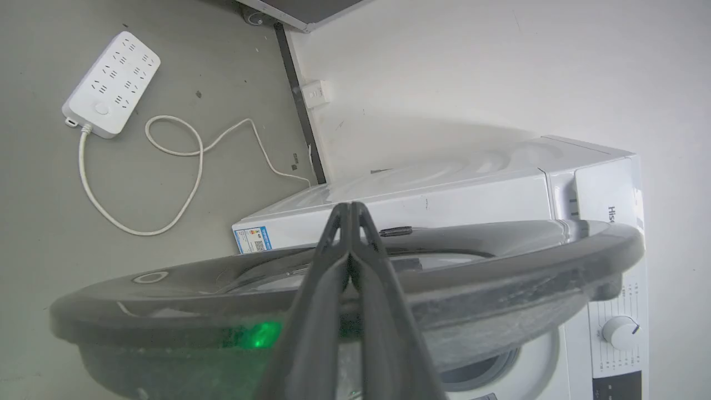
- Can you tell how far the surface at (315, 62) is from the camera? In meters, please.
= 1.157
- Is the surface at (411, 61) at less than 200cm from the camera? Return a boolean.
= true
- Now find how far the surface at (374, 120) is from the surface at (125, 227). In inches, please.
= 34.3
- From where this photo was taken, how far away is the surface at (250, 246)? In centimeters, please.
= 71.0
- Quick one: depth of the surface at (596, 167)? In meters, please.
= 0.469
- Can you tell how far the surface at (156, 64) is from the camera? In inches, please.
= 24.1
